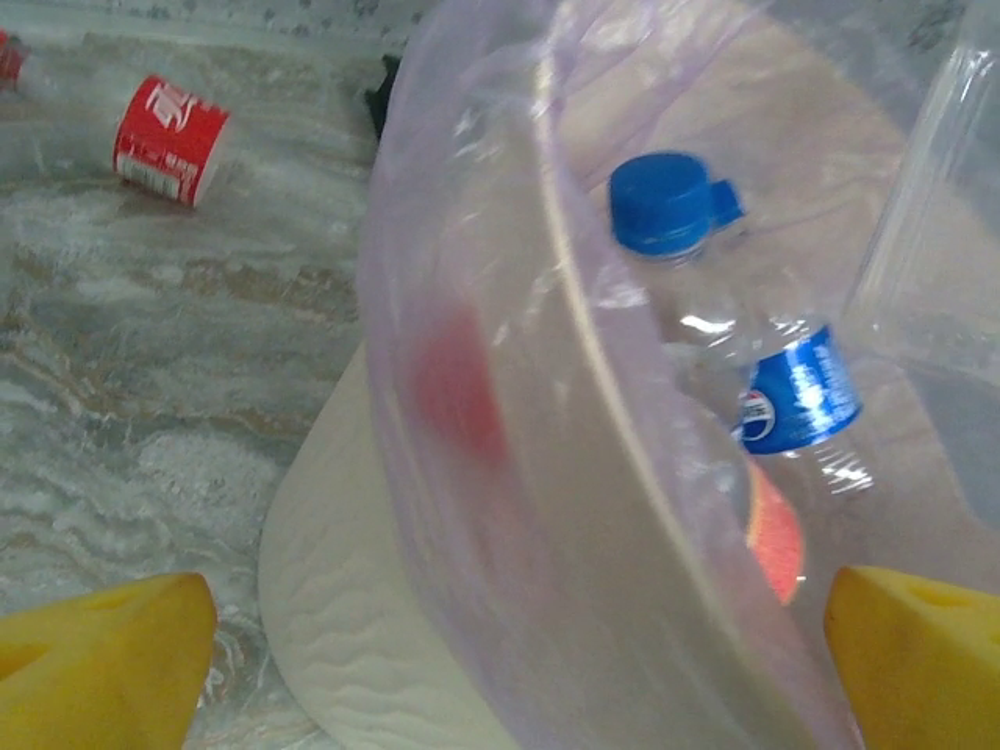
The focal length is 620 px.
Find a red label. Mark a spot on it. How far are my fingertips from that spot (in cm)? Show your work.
Where the fingertips would meet: pixel (516, 606), depth ≈ 9.3 cm
Red label: pixel (167, 132), depth ≈ 34.4 cm
Ahead = object depth − fingertip depth = 34.4 − 9.3 = 25.1 cm
Right of the fingertips ≈ -19.4 cm
Down from the fingertips ≈ -17.3 cm
Total distance = √(ahead² + right² + down²) = √(25.1² + (-19.4)² + (-17.3)²) = 36.1 cm
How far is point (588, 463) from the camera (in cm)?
8.6
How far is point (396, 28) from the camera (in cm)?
58.7
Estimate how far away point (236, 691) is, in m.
0.299
